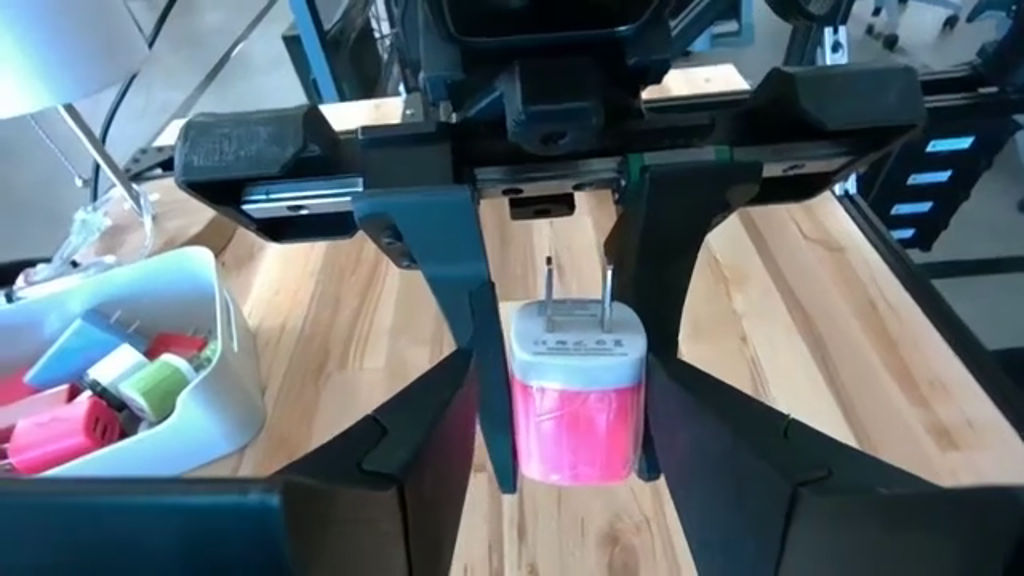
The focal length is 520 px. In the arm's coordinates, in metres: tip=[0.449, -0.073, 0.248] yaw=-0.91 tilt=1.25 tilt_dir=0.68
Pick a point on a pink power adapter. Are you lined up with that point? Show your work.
Pink power adapter: pixel (576, 407)
Going straight down, the gripper lands at: (563, 382)
Error right in the picture ≈ 0.003 m
Error up in the picture ≈ -0.003 m
Picture right, in the arm's axes = (cos(yaw), sin(yaw)) = (cos(-0.91), sin(-0.91)) = (0.614, -0.790)
Picture up, in the arm's axes = (-sin(yaw), cos(yaw)) = (0.790, 0.614)
Move = error right × picture right + error up × picture up = 0.003 × (0.614, -0.790) + (-0.003) × (0.790, 0.614) = (-0.001, -0.004) m
New position = tip + move = (0.449, -0.073) + (-0.001, -0.004) = (0.448, -0.077) m
Length of the move = √((-0.001)² + (-0.004)²) = 0.004 m
Lined up (within 0.02 m)? 0.004 < 0.02, so yes
